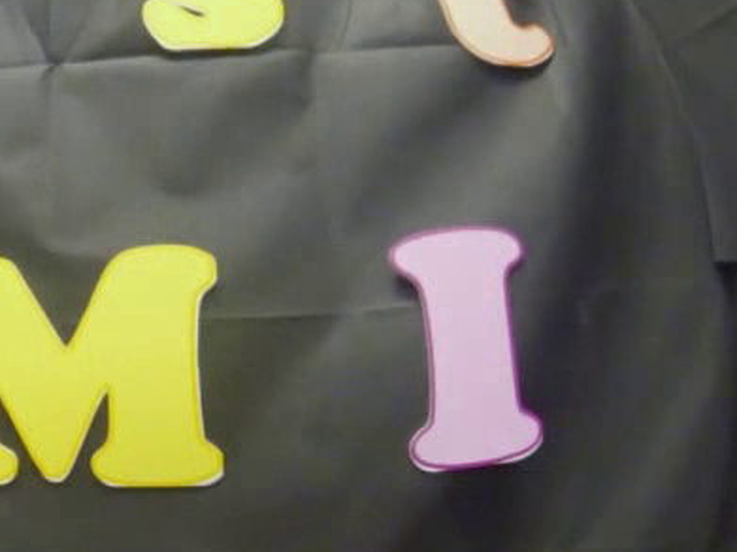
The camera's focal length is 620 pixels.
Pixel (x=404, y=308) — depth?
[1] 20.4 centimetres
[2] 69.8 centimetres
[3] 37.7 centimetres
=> [2] 69.8 centimetres
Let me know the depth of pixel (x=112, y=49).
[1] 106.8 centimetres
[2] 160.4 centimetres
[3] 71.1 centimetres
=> [3] 71.1 centimetres
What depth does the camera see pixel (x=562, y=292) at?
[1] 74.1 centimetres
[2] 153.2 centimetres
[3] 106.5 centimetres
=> [1] 74.1 centimetres
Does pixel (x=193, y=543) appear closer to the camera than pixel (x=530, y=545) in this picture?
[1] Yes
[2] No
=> [1] Yes
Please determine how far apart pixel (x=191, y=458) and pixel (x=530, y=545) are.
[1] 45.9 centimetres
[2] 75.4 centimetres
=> [1] 45.9 centimetres
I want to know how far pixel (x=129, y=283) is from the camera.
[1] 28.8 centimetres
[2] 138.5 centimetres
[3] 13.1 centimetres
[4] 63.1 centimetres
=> [4] 63.1 centimetres
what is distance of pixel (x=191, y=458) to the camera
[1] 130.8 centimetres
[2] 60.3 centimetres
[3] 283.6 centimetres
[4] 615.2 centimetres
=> [2] 60.3 centimetres
